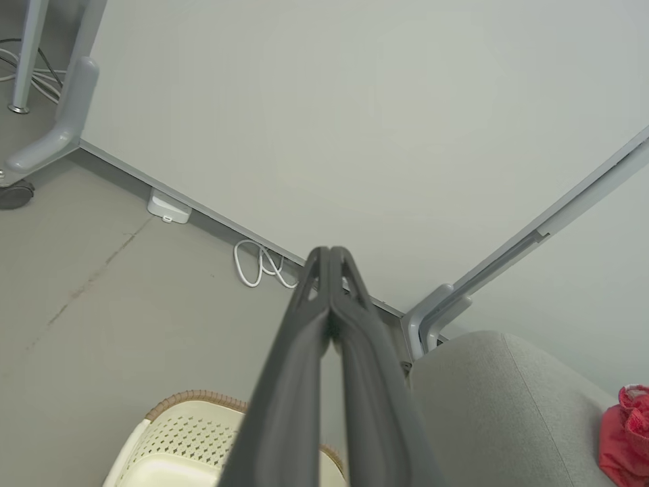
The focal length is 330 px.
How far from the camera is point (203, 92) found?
0.629 m

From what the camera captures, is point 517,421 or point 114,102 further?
point 114,102

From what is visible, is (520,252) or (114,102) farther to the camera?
(520,252)

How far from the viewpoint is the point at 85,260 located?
60.5 cm

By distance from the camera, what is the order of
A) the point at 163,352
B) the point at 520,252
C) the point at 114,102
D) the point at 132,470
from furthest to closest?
the point at 520,252
the point at 114,102
the point at 163,352
the point at 132,470

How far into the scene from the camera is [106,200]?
2.368 feet

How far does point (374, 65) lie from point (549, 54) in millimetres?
321

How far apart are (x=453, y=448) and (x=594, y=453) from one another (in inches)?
8.03

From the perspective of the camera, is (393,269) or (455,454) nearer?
(455,454)

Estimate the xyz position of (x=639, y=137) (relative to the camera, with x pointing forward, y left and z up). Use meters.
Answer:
(0.643, -0.669, 0.224)

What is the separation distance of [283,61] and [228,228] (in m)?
0.458

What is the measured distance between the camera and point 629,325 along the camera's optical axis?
0.970m

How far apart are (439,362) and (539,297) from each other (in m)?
0.449

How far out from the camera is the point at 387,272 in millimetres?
879

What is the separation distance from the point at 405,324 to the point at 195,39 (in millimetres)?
855

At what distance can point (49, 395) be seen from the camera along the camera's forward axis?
0.449m

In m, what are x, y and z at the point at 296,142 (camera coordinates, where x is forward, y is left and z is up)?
(0.679, 0.057, 0.209)

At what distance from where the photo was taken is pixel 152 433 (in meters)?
0.406

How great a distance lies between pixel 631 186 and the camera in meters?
0.703

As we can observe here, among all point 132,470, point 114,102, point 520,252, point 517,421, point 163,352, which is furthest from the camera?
point 520,252

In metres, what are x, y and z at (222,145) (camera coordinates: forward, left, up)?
(0.688, 0.211, 0.205)

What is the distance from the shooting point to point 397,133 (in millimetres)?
661

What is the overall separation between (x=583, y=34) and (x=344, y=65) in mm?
432
